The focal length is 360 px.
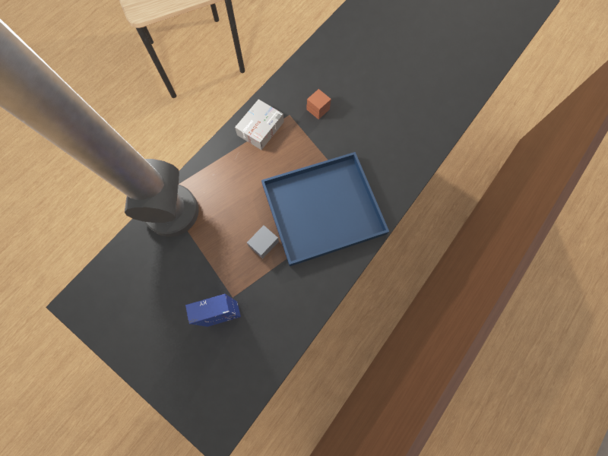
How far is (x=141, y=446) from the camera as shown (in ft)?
4.47

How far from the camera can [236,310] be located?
2.797ft

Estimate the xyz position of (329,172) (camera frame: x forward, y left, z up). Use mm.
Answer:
(1011, -72, 156)

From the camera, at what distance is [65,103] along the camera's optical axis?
20.06 inches

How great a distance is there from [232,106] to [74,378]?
1.40 meters

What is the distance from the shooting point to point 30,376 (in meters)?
1.43

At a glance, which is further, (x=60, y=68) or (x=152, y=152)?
(x=60, y=68)

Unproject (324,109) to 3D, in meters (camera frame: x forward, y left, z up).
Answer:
(1.049, -0.059, 0.348)

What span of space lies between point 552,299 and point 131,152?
67.74 inches

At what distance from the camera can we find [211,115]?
5.925ft

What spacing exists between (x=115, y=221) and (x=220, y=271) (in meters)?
0.97

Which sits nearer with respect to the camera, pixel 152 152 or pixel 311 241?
pixel 311 241

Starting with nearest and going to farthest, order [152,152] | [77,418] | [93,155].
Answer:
[93,155] < [77,418] < [152,152]

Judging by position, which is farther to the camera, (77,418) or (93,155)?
(77,418)

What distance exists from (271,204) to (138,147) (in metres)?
1.12

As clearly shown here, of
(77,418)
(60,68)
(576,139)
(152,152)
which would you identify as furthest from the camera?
(60,68)

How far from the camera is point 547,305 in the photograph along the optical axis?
1546 mm

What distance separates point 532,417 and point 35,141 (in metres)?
2.53

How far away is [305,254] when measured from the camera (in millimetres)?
939

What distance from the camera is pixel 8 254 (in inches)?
62.02

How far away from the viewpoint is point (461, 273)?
1.16m

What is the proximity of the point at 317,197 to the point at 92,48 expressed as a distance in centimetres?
174.4

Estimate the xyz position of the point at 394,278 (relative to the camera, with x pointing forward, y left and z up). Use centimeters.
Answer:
(157.1, -39.7, -22.3)
